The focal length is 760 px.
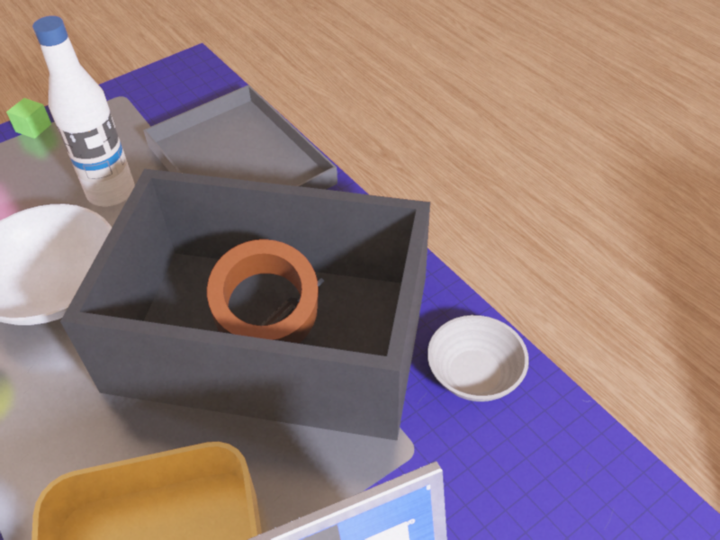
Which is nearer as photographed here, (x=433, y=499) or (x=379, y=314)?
(x=433, y=499)

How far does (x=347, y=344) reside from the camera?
78.0 centimetres

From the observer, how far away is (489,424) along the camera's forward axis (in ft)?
2.366

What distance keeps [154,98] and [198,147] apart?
0.445ft

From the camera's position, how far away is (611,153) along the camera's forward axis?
237.1 cm

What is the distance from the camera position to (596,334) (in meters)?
1.927

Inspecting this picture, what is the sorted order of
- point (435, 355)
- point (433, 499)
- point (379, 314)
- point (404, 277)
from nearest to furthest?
point (433, 499) → point (404, 277) → point (435, 355) → point (379, 314)

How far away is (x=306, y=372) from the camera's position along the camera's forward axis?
0.648m

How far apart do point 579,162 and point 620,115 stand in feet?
0.941

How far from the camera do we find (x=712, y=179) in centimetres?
228.4

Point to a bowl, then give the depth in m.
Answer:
(478, 358), 0.765 m

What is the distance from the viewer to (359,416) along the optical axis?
689mm

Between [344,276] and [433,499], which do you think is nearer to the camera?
[433,499]

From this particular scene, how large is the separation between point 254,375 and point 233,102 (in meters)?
0.492

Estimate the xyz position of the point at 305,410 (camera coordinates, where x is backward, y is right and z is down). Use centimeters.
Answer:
(-70.1, -5.0, 13.1)

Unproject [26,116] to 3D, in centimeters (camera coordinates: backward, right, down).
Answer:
(-98.9, -43.6, -20.1)

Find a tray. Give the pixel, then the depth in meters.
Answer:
(240, 144), 0.989 meters

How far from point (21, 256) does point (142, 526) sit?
36.7cm

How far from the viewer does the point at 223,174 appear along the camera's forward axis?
0.953m

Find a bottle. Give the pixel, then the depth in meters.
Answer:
(83, 119), 0.826 meters
